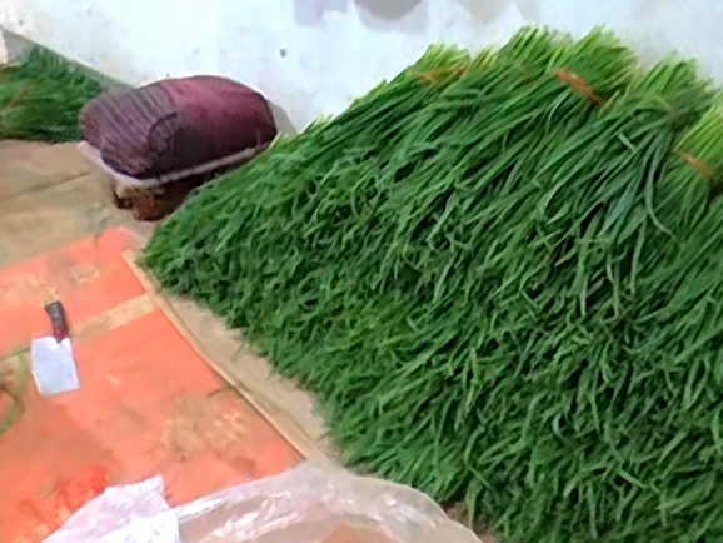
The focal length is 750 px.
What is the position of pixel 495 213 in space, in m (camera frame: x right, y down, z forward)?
(0.183, -0.079, 1.015)

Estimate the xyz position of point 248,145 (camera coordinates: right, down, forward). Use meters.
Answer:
(-0.268, -0.297, 1.763)

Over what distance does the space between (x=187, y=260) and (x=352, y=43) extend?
0.580 m

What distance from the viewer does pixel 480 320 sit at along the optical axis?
3.400 feet

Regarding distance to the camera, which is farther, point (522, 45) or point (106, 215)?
point (106, 215)

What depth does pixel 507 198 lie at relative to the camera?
1.010 m

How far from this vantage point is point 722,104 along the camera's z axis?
1011 mm

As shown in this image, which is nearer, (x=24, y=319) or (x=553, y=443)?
(x=553, y=443)

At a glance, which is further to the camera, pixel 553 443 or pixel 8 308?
pixel 8 308

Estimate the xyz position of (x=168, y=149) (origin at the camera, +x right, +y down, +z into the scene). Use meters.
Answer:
(-0.423, -0.267, 1.633)

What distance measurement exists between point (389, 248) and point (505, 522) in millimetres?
425

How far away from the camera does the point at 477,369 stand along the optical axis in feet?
3.356

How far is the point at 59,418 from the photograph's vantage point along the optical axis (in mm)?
1213

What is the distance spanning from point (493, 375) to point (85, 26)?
1.842 m

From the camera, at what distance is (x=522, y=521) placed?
103.6 centimetres

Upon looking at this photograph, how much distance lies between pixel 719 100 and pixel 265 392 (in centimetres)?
82.7

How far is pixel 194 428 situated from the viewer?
47.83 inches

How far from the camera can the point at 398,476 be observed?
110.6cm

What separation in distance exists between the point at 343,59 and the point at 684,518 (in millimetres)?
1140

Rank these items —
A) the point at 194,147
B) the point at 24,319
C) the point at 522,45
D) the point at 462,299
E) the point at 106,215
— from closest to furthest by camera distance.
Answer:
1. the point at 462,299
2. the point at 522,45
3. the point at 24,319
4. the point at 194,147
5. the point at 106,215

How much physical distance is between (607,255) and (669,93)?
314mm

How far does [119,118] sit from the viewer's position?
1642mm

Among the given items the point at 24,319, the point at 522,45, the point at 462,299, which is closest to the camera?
the point at 462,299
